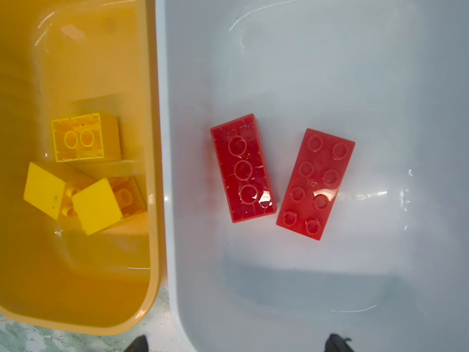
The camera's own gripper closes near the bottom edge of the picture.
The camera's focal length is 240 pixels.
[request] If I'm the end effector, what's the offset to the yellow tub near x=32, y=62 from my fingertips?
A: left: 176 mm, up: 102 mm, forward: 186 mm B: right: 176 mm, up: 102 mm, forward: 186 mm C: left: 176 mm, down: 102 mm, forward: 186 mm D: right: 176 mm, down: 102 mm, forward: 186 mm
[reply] A
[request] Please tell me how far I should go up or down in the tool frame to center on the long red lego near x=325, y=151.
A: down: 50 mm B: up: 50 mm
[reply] B
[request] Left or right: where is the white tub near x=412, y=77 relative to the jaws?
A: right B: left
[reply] A
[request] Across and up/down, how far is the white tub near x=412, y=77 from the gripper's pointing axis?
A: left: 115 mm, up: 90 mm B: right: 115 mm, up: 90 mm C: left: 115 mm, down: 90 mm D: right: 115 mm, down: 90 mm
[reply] B
